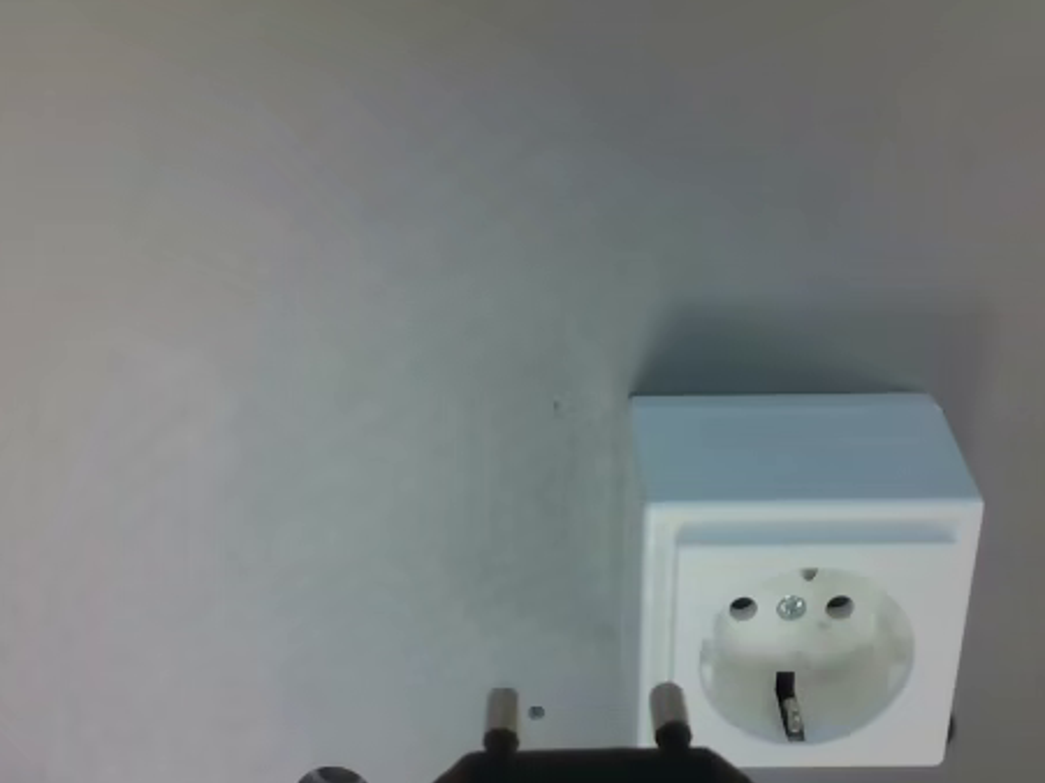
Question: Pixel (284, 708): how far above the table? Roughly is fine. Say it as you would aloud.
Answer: zero millimetres

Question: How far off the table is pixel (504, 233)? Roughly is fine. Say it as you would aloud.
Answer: zero millimetres

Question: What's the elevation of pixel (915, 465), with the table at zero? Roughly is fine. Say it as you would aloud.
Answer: thirty-two millimetres

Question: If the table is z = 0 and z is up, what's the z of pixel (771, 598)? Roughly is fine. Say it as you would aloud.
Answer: thirty-five millimetres

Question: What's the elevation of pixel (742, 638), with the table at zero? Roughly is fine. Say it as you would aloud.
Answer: thirty-six millimetres

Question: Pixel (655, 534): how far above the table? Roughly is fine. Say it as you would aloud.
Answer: forty-seven millimetres

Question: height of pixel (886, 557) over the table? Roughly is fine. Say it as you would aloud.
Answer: fifty-one millimetres

